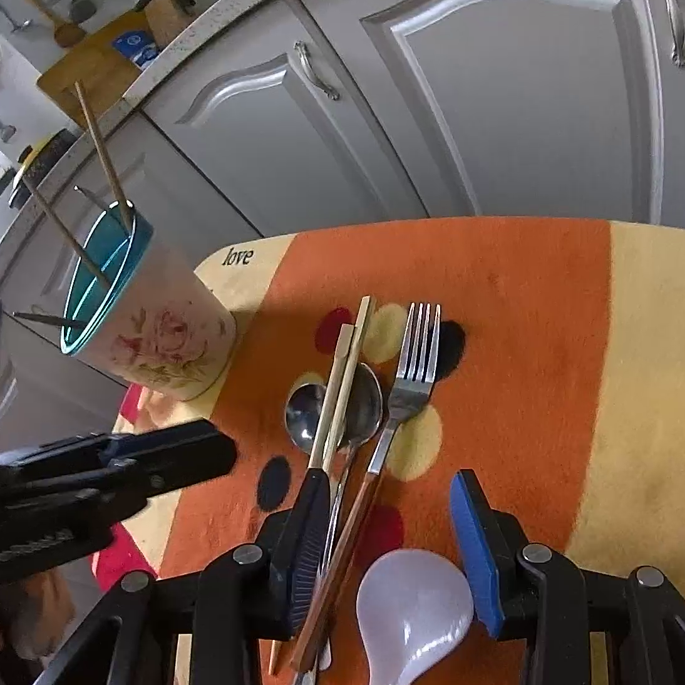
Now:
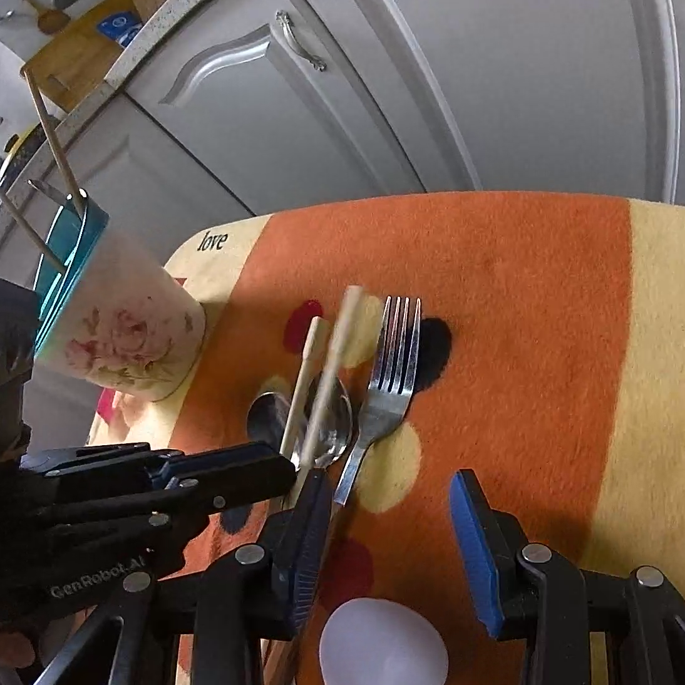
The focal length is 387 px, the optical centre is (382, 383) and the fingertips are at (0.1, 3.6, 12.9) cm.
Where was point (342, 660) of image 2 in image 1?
[377, 613]
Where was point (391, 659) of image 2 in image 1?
[423, 606]
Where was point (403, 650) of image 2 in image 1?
[433, 596]
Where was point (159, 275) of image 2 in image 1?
[197, 283]
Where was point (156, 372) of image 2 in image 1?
[192, 372]
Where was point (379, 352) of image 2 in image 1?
[404, 349]
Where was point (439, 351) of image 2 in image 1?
[455, 347]
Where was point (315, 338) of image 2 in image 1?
[343, 340]
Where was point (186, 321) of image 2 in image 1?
[220, 326]
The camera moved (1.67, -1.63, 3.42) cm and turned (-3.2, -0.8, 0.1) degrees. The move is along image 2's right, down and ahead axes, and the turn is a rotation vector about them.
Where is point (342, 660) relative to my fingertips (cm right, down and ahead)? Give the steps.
In image 1: (377, 613)
Lens distortion: too large to triangulate
Depth by eye ≈ 12.8 cm
Right of the camera ≈ -1.6 cm
Down from the camera ≈ 11.4 cm
From the fingertips = (right, down, depth) − fingertips = (-1.6, 11.4, 12.8) − (0.1, 3.6, 12.9) = (-1.7, 7.8, -0.1) cm
If I closed now, would that point be between the fingertips? no
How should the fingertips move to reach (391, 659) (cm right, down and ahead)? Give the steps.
In image 1: (423, 606)
Lens distortion: too large to triangulate
Depth by eye ≈ 12.2 cm
Right of the camera ≈ 0.4 cm
Down from the camera ≈ 10.7 cm
From the fingertips = (right, down, depth) − fingertips = (0.4, 10.7, 12.2) − (0.1, 3.6, 12.9) = (0.3, 7.1, -0.7) cm
If I closed now, would that point be between the fingertips? no
